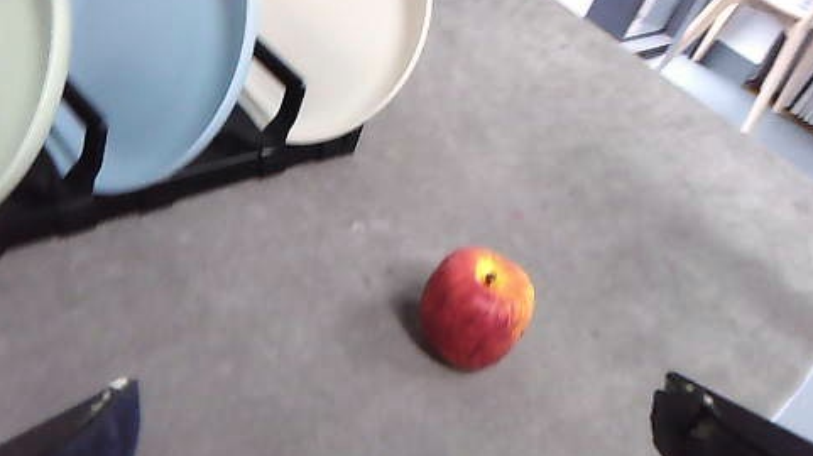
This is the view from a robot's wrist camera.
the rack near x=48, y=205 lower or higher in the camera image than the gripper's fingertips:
higher
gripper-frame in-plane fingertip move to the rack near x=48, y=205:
0.21m to the left and 0.07m down
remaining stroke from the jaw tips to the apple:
0.31m
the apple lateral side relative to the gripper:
right
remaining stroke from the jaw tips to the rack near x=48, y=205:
0.33m
